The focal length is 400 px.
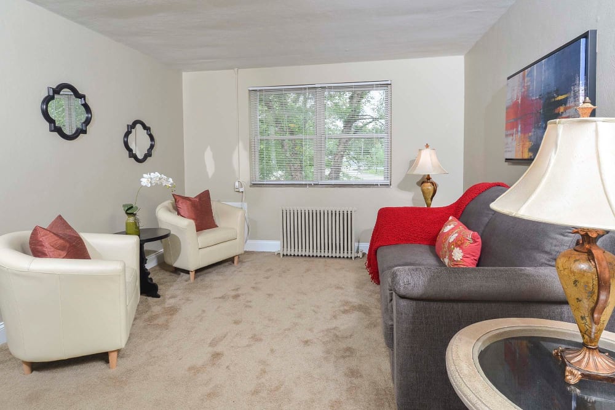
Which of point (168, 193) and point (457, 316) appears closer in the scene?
point (457, 316)

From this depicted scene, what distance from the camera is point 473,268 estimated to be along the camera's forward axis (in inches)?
63.9

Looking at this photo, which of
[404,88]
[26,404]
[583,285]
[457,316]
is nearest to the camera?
[583,285]

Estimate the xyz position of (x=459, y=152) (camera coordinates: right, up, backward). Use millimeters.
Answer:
(1816, 624, -4742)

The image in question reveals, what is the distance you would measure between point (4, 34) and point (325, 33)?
250cm

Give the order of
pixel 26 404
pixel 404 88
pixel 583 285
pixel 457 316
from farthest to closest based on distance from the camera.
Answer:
pixel 404 88 → pixel 26 404 → pixel 457 316 → pixel 583 285

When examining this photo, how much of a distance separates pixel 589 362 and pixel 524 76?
2.38 metres

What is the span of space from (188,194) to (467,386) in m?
4.95

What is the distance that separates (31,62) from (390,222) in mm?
3068

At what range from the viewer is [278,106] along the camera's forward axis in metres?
5.11

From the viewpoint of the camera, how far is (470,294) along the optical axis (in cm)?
154

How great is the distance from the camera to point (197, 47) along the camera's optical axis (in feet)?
13.5

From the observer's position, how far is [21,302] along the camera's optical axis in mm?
2041

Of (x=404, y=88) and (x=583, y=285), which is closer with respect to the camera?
(x=583, y=285)

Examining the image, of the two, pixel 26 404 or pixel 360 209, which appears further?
pixel 360 209

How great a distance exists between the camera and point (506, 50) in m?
3.30

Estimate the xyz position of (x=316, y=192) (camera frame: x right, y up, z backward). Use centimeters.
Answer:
(11, 16, -509)

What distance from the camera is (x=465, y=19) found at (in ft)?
11.2

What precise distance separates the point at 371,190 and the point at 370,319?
223 cm

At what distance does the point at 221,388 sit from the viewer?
83.0 inches

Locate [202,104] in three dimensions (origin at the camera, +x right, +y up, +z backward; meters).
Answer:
(-1.39, 1.34, -5.28)

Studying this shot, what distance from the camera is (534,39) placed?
2777mm

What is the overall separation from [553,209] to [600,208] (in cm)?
9
